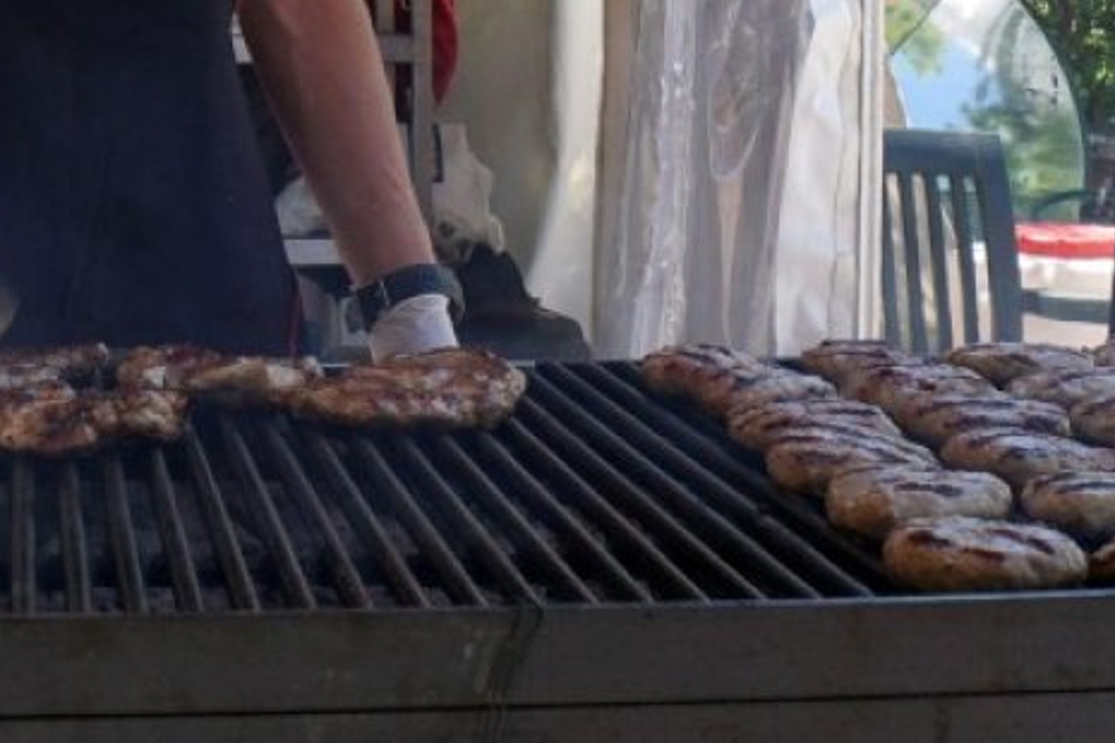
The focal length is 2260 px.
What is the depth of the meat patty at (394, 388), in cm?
277.5
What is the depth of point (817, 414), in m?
2.717
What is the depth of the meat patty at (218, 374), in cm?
281.4
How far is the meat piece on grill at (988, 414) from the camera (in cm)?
277.1
